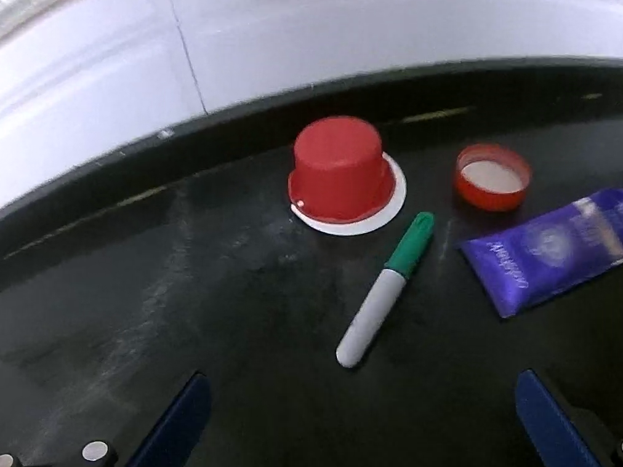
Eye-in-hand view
**In a horizontally flipped, selfie-style version of this photo, is the red lid at pixel (493, 176) on the left or right?**
left

**If something were placed exactly halfway between the green-capped marker at pixel (386, 290) and the red lid at pixel (493, 176), would it appear to the right of the green-capped marker at pixel (386, 290)?**
yes

**If this photo were rotated a quarter turn clockwise, which part would the purple tube at pixel (558, 250) end up in, bottom or top?**
bottom

**To bring the upturned red cup at pixel (343, 173) toward the purple tube at pixel (558, 250), should the gripper drag it rightward in the image?**
yes

